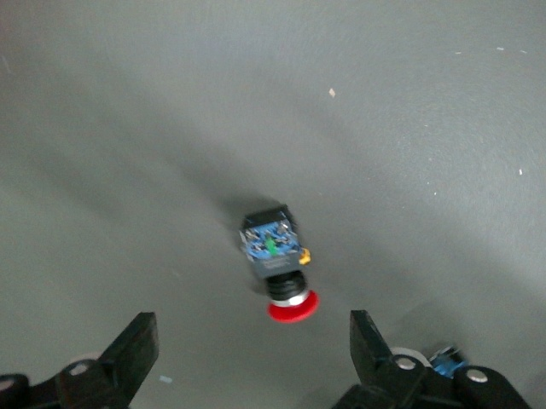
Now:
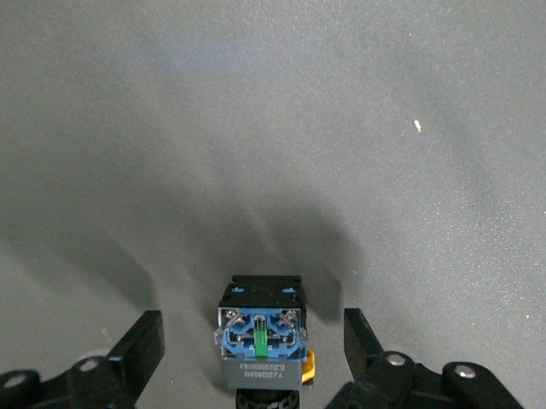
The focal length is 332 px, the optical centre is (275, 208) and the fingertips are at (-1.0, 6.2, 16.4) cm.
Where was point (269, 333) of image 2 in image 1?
[274, 240]
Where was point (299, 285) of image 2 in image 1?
[285, 208]
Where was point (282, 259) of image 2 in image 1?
[271, 195]
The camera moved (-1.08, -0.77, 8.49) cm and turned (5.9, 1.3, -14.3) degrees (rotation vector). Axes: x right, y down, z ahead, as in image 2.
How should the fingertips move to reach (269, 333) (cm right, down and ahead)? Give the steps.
Match in image 1: (274, 240)
Lens distortion: small
Without the rotation = (274, 240) rotated by (-5.9, -1.3, 14.3) degrees = (254, 272)
Parallax in y = 272 − 333 = -61 px
Pixels from centre = 272 − 208 = 64 px
Depth = (focal length × move down − pixels from centre × move ahead) / parallax = (332 × (-0.77) − 64 × 8.49) / (-61) = (-255.64 − 543.36) / (-61) = -799 / (-61) = 13.1 cm
Right of the camera = (x − centre x) × depth / focal length = (269 − 275) × 13.1 / 332 = -0.2 cm
Down from the camera = (y − centre y) × depth / focal length = (333 − 208) × 13.1 / 332 = 4.9 cm
Offset = (right, down, depth) − fingertips = (-0.2, 4.9, 13.1) − (-1.0, 6.2, 16.4) = (0.8, -1.3, -3.3) cm
Between the fingers? maybe
